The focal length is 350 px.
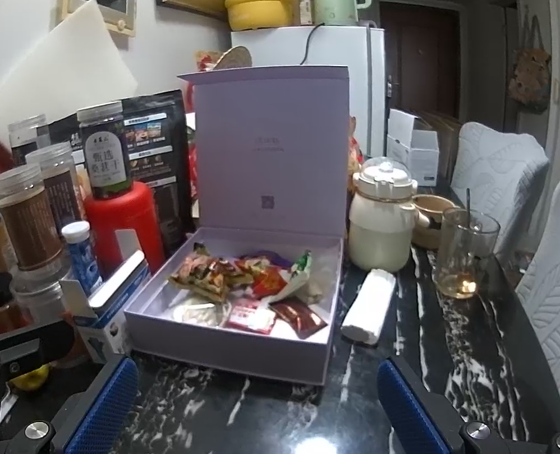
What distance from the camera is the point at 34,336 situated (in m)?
0.11

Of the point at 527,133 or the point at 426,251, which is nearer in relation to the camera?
the point at 426,251

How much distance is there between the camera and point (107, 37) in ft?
1.86

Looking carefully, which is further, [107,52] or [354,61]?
[354,61]

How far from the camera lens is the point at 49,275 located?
0.31 metres

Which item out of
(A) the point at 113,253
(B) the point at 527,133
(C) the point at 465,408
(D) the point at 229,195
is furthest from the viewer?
(B) the point at 527,133

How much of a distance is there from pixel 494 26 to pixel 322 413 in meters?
3.62

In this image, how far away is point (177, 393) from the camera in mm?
309

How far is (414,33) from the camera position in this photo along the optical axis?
3243mm

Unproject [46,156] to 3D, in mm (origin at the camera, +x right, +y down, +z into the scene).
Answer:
(-252, -84, 310)

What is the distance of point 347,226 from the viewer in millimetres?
512

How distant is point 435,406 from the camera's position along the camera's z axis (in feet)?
0.28

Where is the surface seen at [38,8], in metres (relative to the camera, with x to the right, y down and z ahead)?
(-0.405, -0.400, 0.403)

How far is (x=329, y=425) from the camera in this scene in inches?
10.82

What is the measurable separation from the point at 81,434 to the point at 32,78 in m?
0.57

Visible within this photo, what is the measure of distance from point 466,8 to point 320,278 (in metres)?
4.06

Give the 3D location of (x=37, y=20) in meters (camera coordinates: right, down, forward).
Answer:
(-0.406, -0.376, 0.408)

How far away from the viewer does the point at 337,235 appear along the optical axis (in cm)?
49.2

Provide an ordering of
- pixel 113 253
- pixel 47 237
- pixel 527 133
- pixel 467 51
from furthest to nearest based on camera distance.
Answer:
pixel 467 51 > pixel 527 133 > pixel 113 253 > pixel 47 237

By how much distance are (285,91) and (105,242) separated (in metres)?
0.31

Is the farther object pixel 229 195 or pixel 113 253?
pixel 229 195

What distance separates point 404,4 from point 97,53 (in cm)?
380.0

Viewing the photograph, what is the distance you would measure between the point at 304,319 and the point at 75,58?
59.0cm
